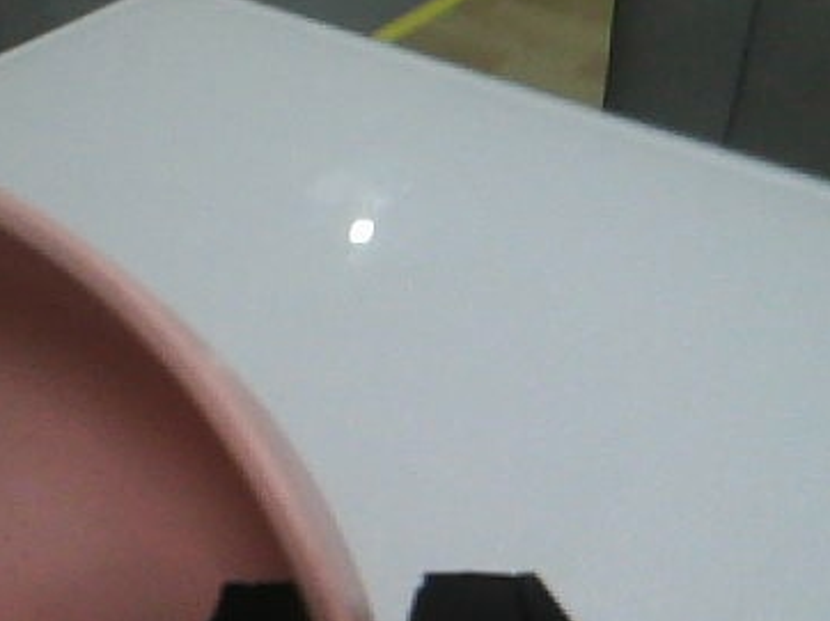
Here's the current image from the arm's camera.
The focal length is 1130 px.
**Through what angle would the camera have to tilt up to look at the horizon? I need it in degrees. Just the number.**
37

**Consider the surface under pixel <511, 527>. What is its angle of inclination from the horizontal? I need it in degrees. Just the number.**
0

